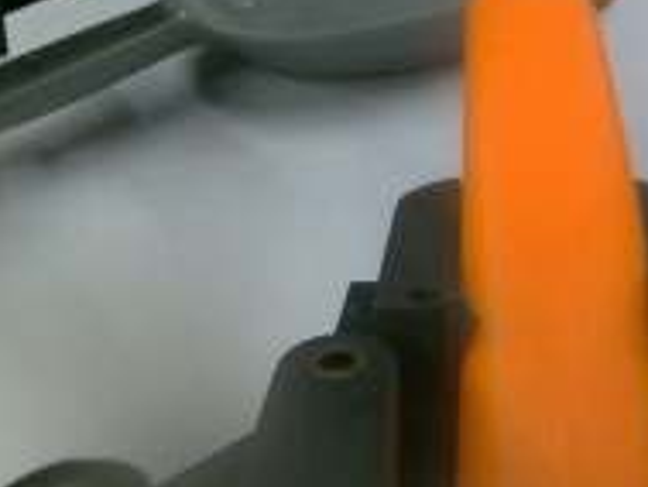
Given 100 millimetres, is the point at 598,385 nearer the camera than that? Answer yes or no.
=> yes
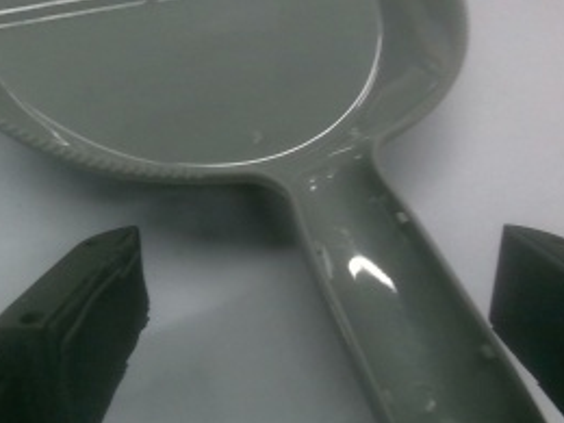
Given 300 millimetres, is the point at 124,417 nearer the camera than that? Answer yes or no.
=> yes
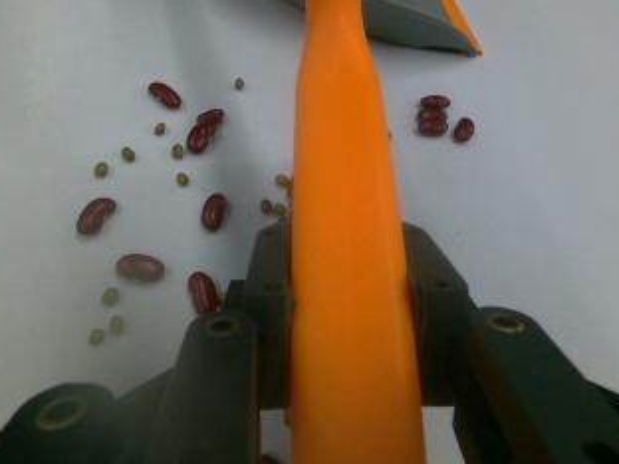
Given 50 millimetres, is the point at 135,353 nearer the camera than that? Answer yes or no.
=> no
